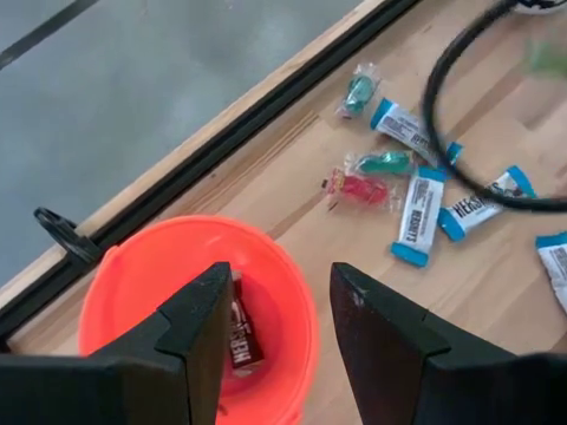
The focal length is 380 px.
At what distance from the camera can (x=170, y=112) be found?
1.38m

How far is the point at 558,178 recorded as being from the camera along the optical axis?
0.38m

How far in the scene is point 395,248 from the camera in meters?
0.35

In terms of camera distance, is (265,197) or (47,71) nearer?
(265,197)

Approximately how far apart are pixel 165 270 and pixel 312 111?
23.0cm

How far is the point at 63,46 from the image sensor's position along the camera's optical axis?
4.836ft

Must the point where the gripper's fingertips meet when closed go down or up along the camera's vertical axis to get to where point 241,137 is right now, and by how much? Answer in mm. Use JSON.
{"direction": "up", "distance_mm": 96}

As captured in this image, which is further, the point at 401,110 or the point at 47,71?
the point at 47,71

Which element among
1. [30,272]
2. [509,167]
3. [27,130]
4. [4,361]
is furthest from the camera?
[27,130]

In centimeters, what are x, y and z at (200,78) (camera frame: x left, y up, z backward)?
(31.6, 50.6, -142.4)

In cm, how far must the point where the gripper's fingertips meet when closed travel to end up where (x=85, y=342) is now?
18.3

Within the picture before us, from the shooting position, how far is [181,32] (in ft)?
4.88

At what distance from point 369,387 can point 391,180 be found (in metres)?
0.32

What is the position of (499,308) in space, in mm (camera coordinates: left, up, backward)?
(-186, -84, -347)

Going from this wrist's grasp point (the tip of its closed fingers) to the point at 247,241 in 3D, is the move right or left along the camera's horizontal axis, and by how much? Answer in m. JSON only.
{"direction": "left", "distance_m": 0.024}

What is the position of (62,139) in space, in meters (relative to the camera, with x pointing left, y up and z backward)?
(0.822, 0.270, -1.349)

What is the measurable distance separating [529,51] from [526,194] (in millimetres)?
168

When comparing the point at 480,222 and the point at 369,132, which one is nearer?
the point at 480,222

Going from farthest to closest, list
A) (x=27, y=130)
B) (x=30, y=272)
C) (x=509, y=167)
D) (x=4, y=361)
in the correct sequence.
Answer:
(x=27, y=130) > (x=509, y=167) > (x=30, y=272) > (x=4, y=361)

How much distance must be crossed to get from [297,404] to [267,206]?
0.20 m

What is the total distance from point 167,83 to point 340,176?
124.0cm

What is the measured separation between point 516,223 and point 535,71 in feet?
0.56

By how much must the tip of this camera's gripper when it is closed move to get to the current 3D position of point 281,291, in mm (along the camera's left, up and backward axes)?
(2, -31, -137)

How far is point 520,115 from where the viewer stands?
40.4cm

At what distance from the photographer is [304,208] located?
37.2 cm

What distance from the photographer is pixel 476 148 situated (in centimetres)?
39.3

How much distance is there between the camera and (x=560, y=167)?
0.39 metres
